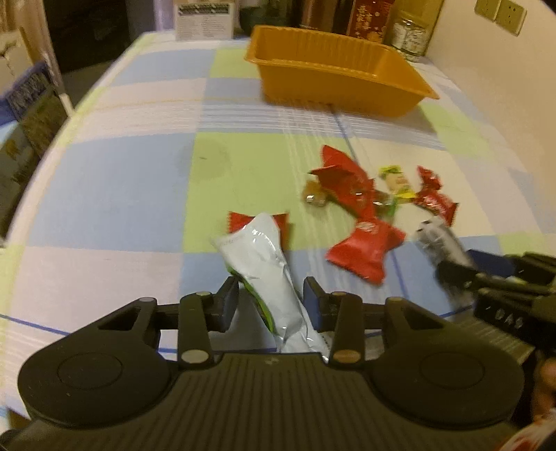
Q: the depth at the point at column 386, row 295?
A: 18.9 cm
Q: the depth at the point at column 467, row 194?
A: 27.0 cm
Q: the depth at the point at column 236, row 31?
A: 50.8 cm
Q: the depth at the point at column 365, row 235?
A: 19.2 cm
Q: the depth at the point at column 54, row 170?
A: 22.3 cm
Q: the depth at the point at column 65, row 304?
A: 14.9 cm
